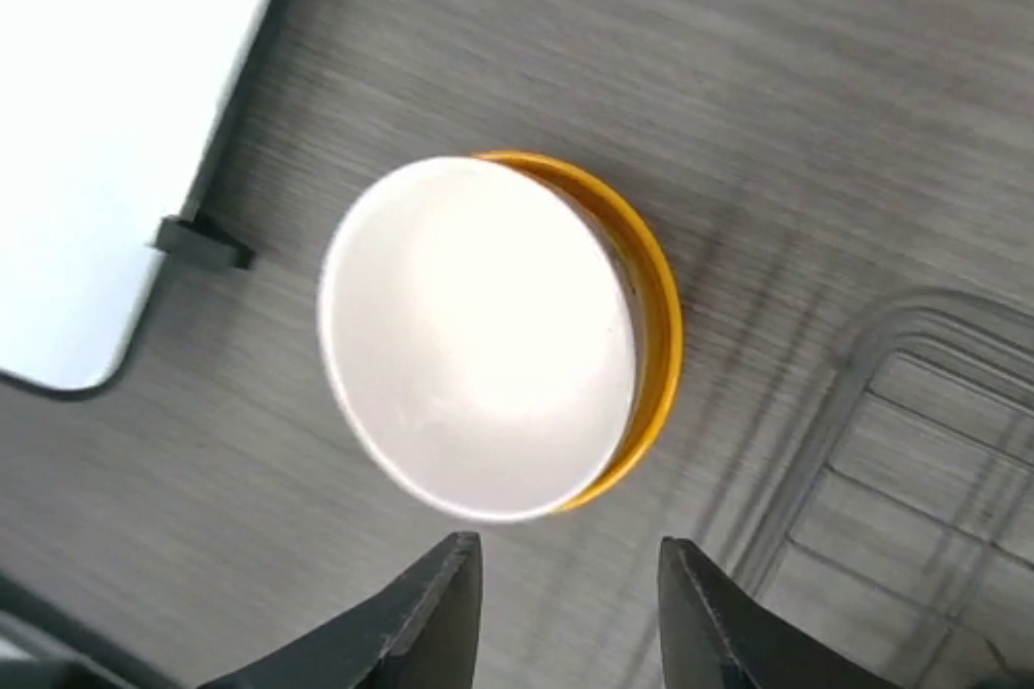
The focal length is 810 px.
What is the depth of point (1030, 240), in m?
0.272
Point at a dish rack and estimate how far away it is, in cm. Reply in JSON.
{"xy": [1006, 496], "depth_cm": 28.8}
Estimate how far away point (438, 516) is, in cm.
35.5
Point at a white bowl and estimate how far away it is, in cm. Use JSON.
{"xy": [475, 316], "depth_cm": 27.0}
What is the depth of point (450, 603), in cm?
10.9
